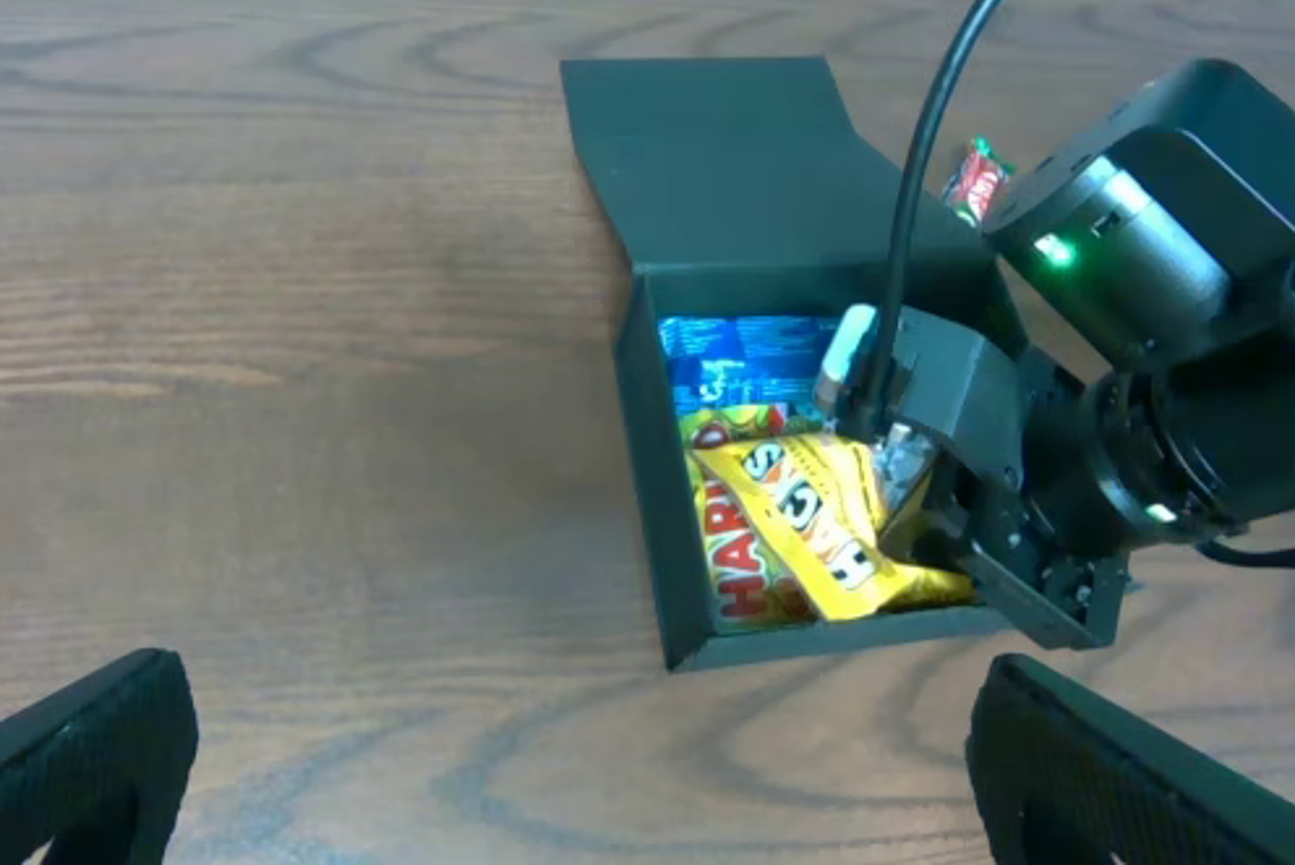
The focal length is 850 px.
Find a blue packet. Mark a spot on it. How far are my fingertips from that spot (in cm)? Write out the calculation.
Where the fingertips would meet: at (566, 696), depth: about 9.5 cm
Blue packet: at (740, 359), depth: about 46.1 cm
Forward = object depth - fingertip depth = 46.1 - 9.5 = 36.6 cm
Right of the fingertips: about 9.0 cm
Down from the fingertips: about -5.4 cm
Straight-line distance = sqrt(forward^2 + right^2 + down^2) = sqrt(36.6^2 + 9.0^2 + (-5.4)^2) = 38.1 cm
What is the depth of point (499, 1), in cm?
61.4
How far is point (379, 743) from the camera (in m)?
0.378
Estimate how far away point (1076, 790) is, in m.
0.076
